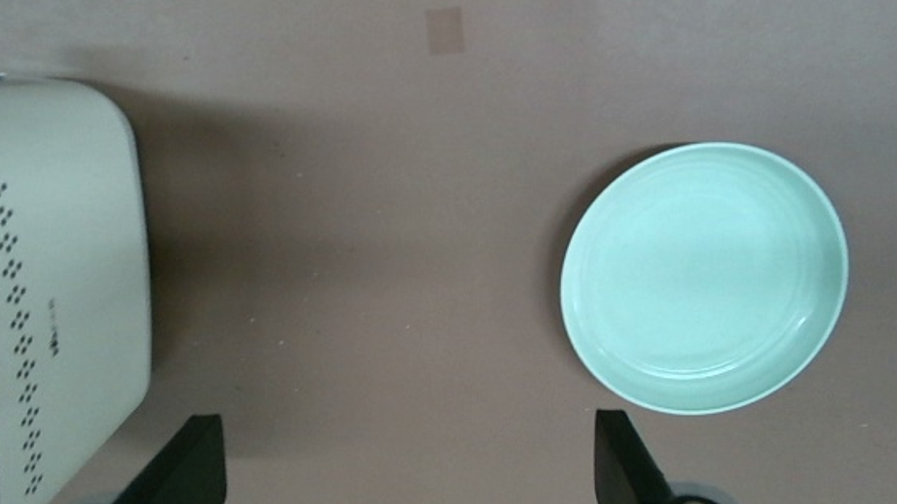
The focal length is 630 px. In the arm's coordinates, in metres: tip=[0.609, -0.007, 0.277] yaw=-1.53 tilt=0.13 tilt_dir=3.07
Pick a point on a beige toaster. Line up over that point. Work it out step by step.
Beige toaster: at (44, 280)
Going straight down, the gripper lands at: (444, 192)
Gap right in the image: about -0.204 m
Gap up in the image: about -0.016 m
Image right, in the arm's axes = (cos(yaw), sin(yaw)) = (cos(-1.53), sin(-1.53)) = (0.041, -0.999)
Image up, in the arm's axes = (-sin(yaw), cos(yaw)) = (0.999, 0.041)
Move = gap right * image right + gap up * image up = -0.204 * (0.041, -0.999) + (-0.016) * (0.999, 0.041) = (-0.024, 0.203) m
Goal = tip + move = (0.609, -0.007) + (-0.024, 0.203) = (0.585, 0.196) m
Length of the move = sqrt((-0.024)^2 + 0.203^2) = 0.204 m
Lined up already (within 0.02 m)? 0.204 >= 0.02, so no
